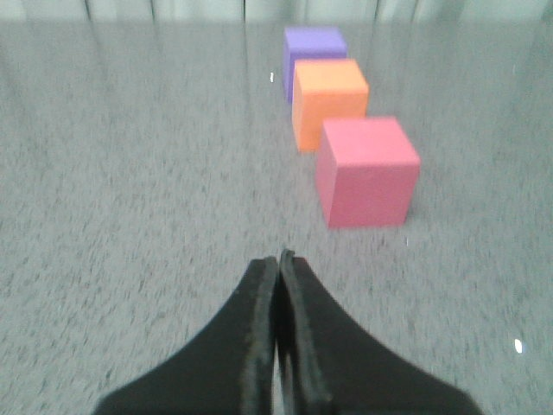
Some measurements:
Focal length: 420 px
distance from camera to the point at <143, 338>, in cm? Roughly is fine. 25 cm
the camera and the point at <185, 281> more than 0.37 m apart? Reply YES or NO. NO
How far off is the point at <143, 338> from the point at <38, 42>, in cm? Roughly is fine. 52 cm
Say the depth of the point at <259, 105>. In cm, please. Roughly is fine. 47 cm
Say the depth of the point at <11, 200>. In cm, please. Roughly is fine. 34 cm
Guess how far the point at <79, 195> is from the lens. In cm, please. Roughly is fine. 35 cm
